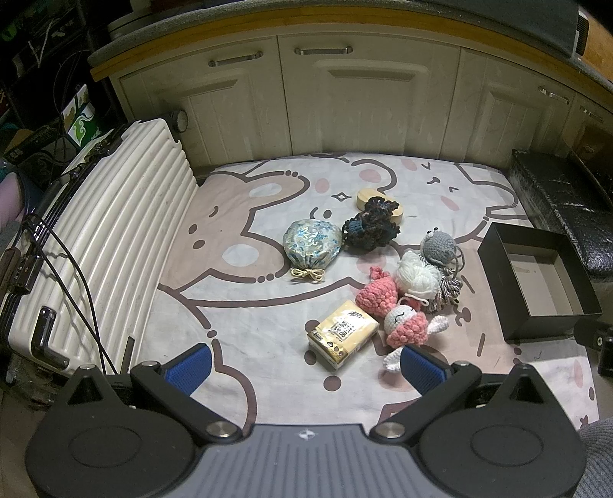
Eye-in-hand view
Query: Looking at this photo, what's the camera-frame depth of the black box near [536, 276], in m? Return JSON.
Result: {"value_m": 0.390}
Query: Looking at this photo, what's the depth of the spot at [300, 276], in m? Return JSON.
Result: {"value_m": 0.410}
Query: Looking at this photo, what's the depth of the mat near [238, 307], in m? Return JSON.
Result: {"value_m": 0.404}
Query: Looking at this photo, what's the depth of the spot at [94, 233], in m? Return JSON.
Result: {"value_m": 0.299}
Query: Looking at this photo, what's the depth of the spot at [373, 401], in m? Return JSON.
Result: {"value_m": 0.306}
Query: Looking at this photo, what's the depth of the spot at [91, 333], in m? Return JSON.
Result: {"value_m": 0.269}
